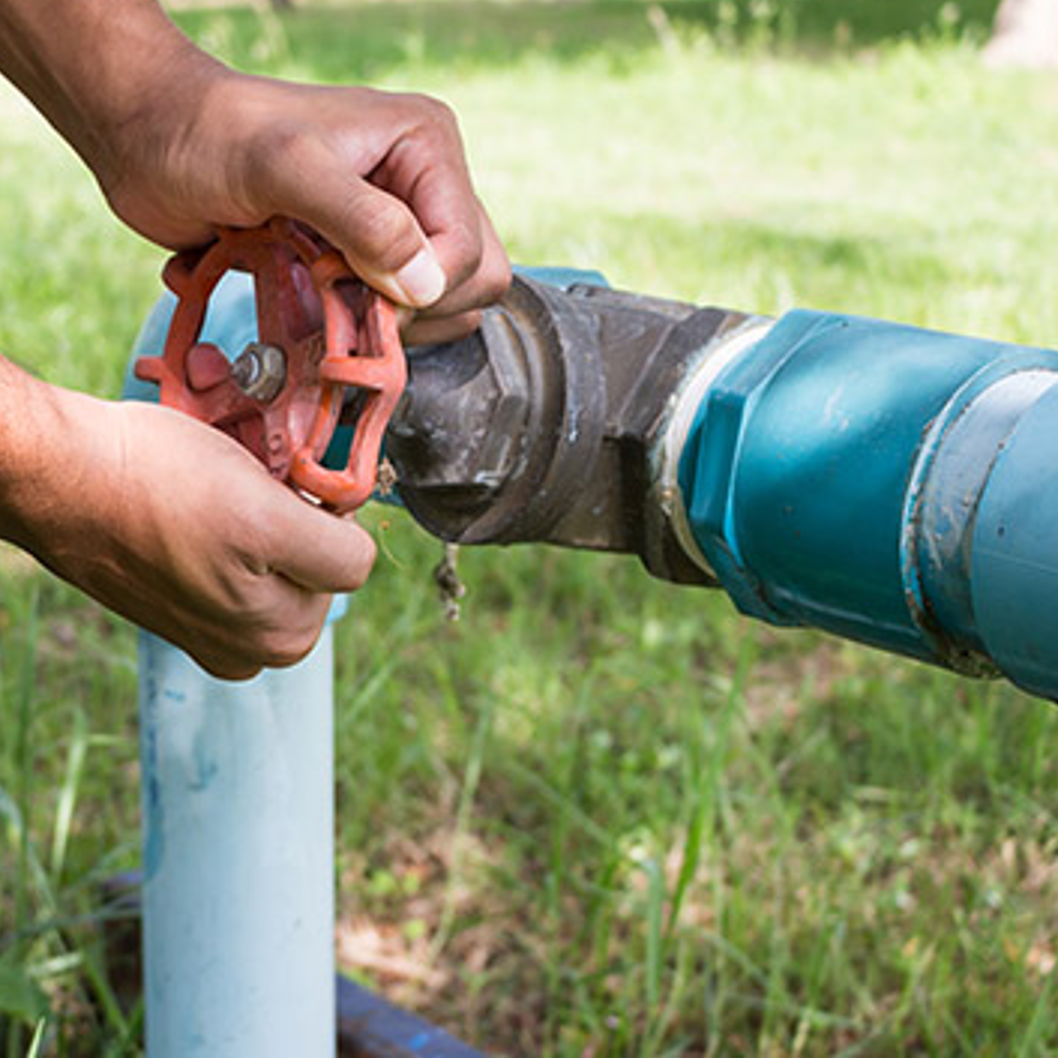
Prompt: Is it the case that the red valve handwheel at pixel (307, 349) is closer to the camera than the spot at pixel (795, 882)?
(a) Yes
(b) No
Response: a

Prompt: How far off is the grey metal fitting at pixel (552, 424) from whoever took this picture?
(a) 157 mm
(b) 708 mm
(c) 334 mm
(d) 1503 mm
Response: b

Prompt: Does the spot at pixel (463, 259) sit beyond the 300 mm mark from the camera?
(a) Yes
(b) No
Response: a

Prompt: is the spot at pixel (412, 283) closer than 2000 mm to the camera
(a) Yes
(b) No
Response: a

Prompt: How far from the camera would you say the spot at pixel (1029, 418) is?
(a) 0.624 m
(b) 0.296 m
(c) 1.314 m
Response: a

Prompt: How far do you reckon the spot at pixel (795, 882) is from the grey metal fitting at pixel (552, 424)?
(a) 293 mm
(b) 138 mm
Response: a

